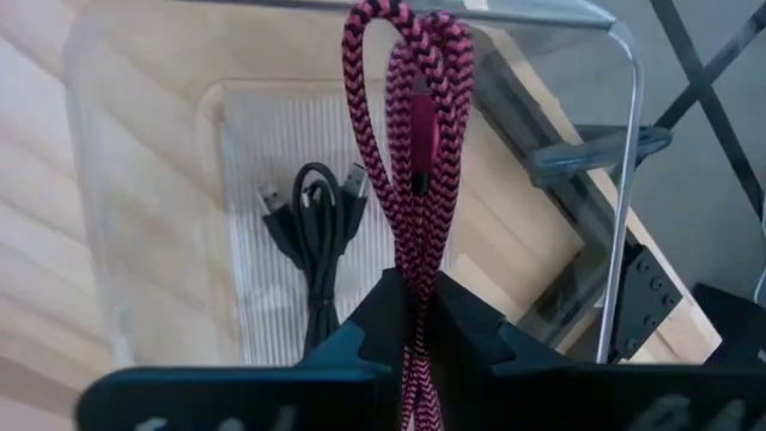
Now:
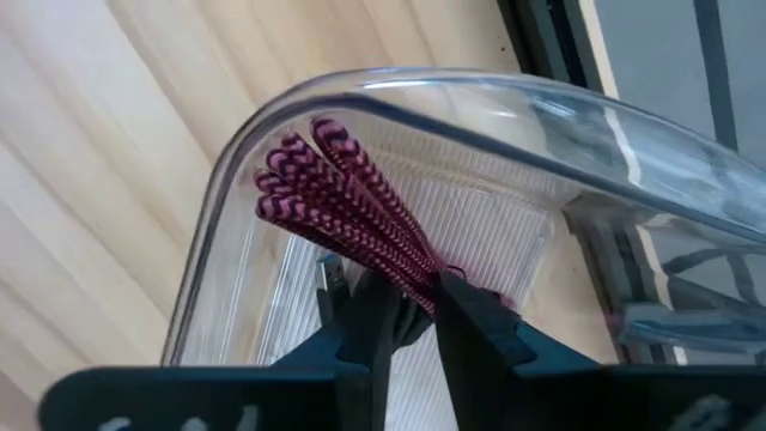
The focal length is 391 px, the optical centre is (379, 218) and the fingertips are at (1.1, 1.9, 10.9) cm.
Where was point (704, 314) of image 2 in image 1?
[605, 138]
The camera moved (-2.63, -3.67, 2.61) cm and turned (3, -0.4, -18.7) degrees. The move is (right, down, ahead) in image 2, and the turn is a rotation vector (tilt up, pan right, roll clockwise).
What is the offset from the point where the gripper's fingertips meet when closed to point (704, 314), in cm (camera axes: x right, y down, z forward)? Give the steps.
Match in image 1: (605, 138)
Lens distortion: small
With the camera's turn undone = (605, 138) rotated by (-3, 0.4, 18.7) degrees = (618, 235)
Disparity in x = 618 - 704 = -86 px
Pixels from centre = 618 - 379 = 239 px
Depth = (focal length · move right - pixels from centre · move ahead) / disparity = (391 · (-2.63) - 239 · 2.61) / (-86) = (-1028.33 - 623.79) / (-86) = -1652.12 / (-86) = 19.2 cm
Right of the camera ≈ 16.2 cm
Down from the camera ≈ 4.8 cm
Offset = (right, down, depth) - fingertips = (16.2, 4.8, 19.2) - (1.1, 1.9, 10.9) = (15.1, 2.9, 8.3) cm
If I closed now, would that point be between the fingertips? no
